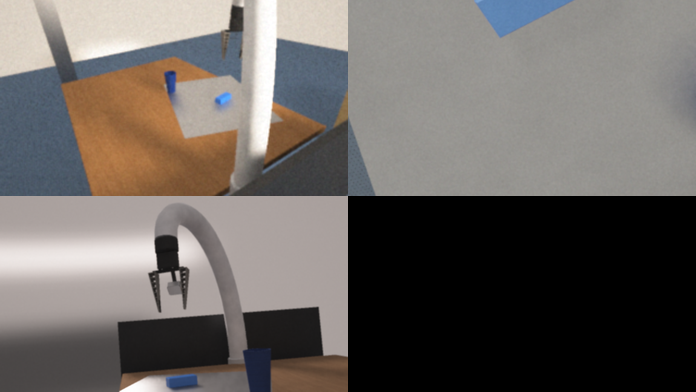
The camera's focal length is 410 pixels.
1. What's farther from the viewpoint: the surface at (522, 149) or the surface at (467, 35)?
The surface at (522, 149)
2. What's farther from the viewpoint: the surface at (676, 31) or the surface at (367, 149)?
The surface at (367, 149)
3. What's farther from the viewpoint: the surface at (495, 102) or the surface at (376, 2)?
The surface at (495, 102)
4. What's the camera's distance to the surface at (399, 60)?
33.9 cm
